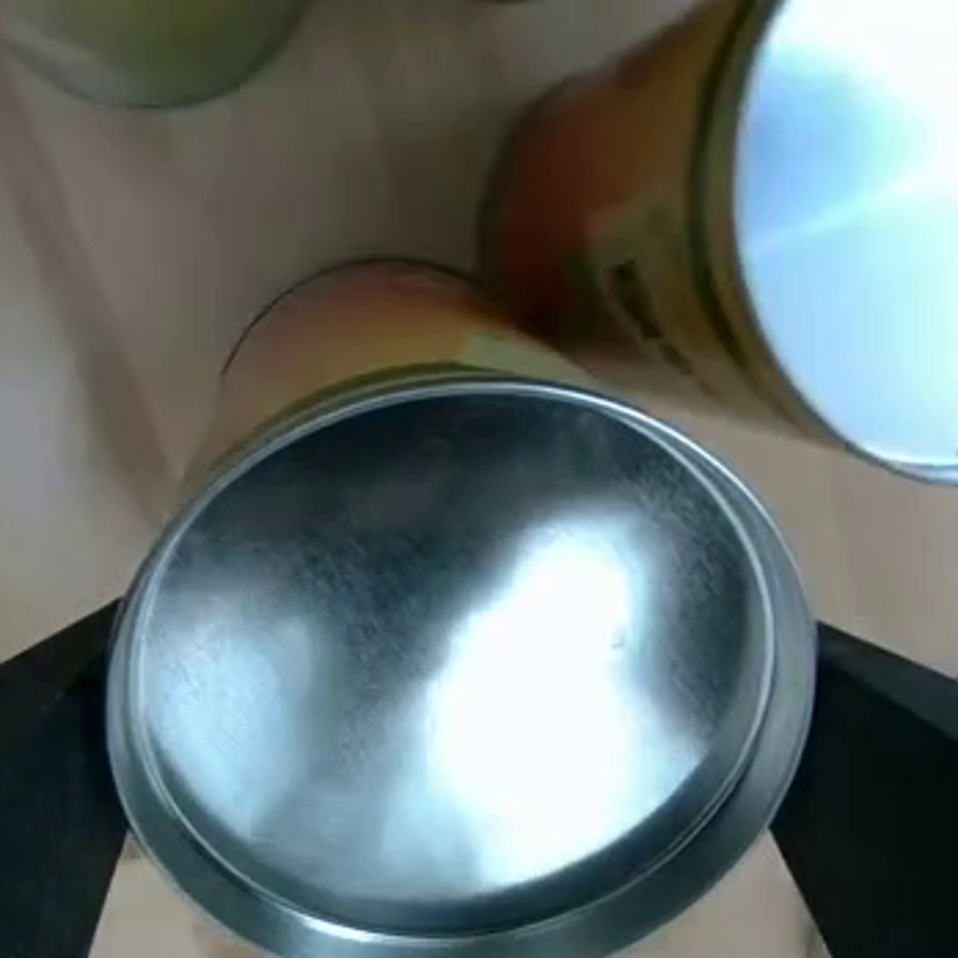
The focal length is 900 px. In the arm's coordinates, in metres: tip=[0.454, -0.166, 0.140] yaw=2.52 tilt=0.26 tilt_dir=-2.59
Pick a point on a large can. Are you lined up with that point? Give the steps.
Large can: at (874, 221)
Where the gripper would land: (462, 647)
Gap right in the image ≈ 0.045 m
Gap up in the image ≈ 0.049 m
Image right, in the arm's axes = (cos(yaw), sin(yaw)) = (cos(2.52), sin(2.52)) = (-0.813, 0.582)
Image up, in the arm's axes = (-sin(yaw), cos(yaw)) = (-0.582, -0.813)
Move = gap right × image right + gap up × image up = 0.045 × (-0.813, 0.582) + 0.049 × (-0.582, -0.813) = (-0.065, -0.014) m
Target = tip + move = (0.454, -0.166) + (-0.065, -0.014) = (0.389, -0.180) m
Length of the move = √((-0.065)² + (-0.014)²) = 0.066 m
Lined up (within 0.02 m)? 0.066 ≥ 0.02, so no
